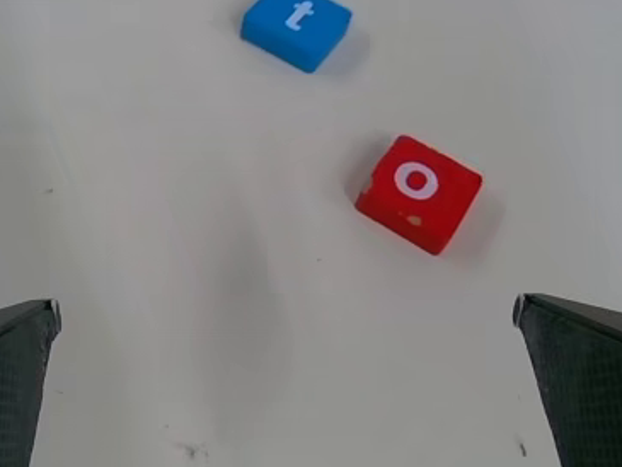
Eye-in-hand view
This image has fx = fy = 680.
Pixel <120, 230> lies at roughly 19.6cm from the camera.
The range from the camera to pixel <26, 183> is 19.8cm.
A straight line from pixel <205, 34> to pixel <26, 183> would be 8.9cm long.
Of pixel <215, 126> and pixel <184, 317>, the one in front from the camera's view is pixel <184, 317>.
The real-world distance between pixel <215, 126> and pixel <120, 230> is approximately 5.1cm.
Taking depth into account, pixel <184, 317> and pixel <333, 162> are 7.5cm apart.
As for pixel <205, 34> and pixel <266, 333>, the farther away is pixel <205, 34>.
